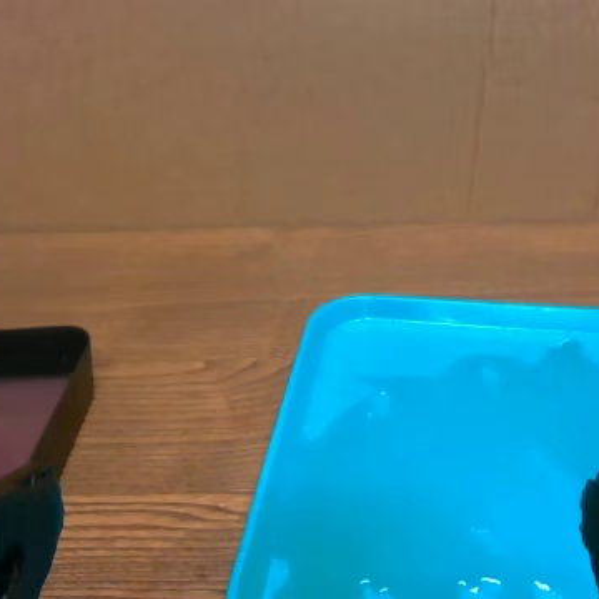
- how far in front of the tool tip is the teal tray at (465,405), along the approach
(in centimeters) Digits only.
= 21.6
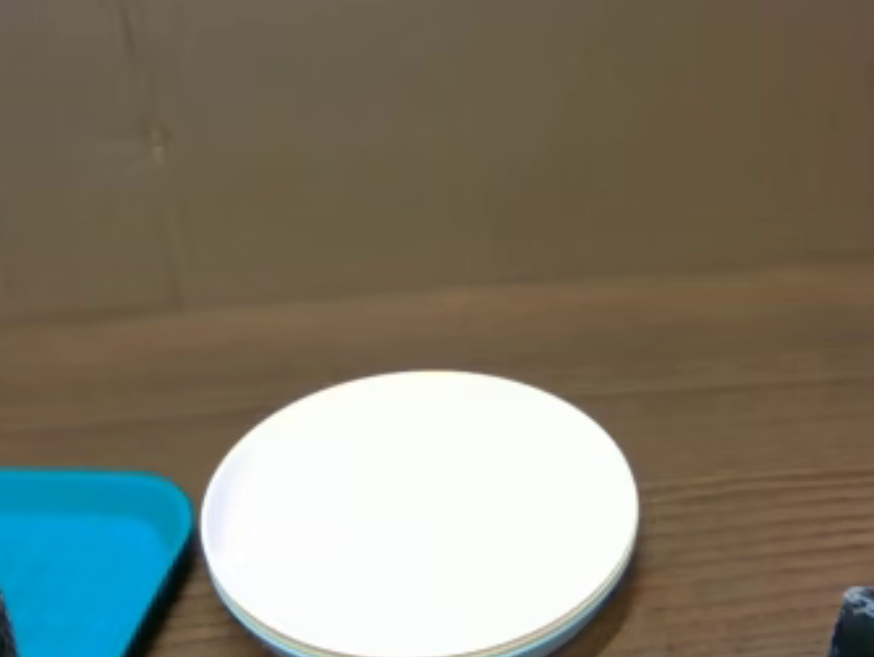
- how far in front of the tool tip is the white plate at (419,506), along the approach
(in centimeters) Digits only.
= 24.7
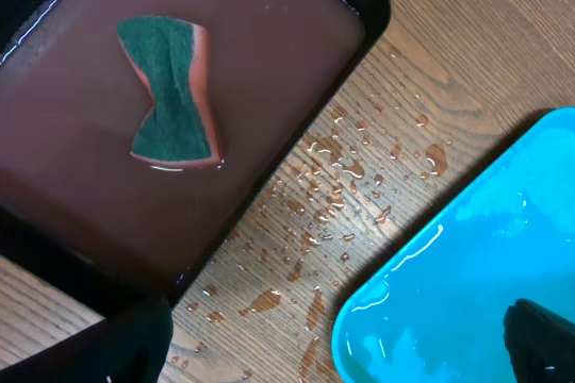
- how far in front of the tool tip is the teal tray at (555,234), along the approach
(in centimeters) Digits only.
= 18.6
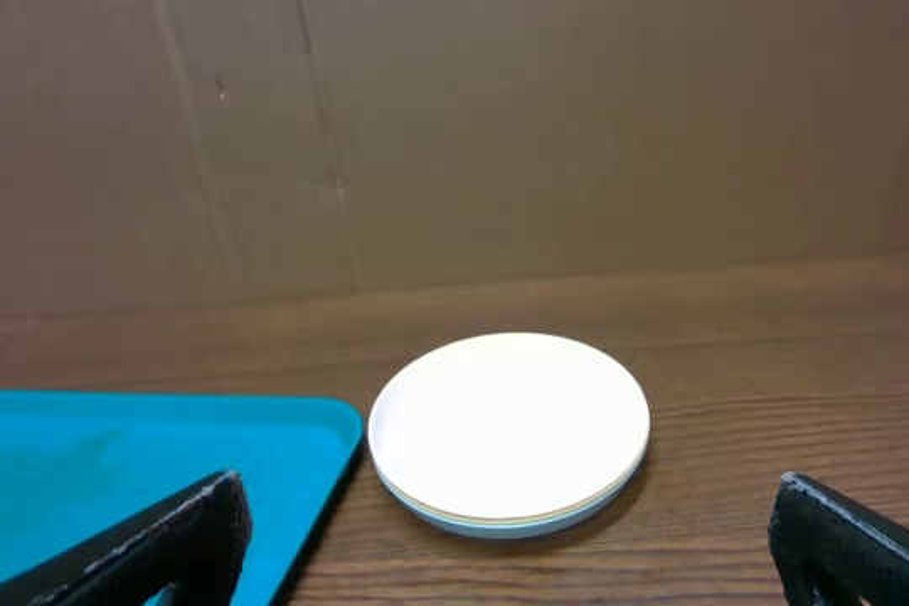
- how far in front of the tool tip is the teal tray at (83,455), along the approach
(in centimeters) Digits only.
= 24.4
